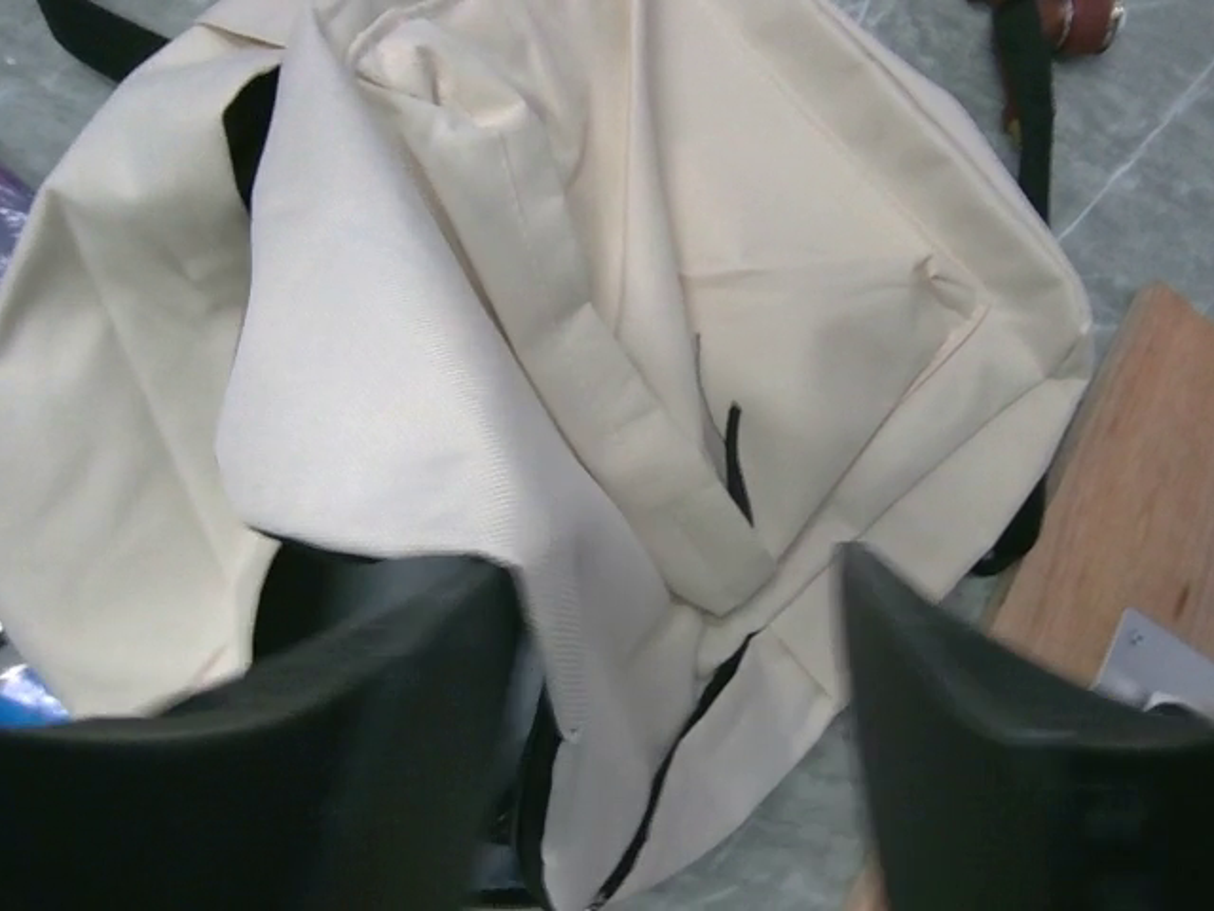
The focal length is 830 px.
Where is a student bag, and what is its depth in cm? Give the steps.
Position in the image: (805, 285)
Opposite edges: (41, 191), (966, 570)
Apparent span = √((966 − 41)² + (570 − 191)²) = 1000 px
Actual span ≈ 37.9 cm
Distance from the camera = focal length × actual span / apparent span = 830 × 37.9 / 1000 = 31.5 cm
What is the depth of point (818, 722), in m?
0.373
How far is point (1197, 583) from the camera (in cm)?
43.8
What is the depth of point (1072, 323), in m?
0.346
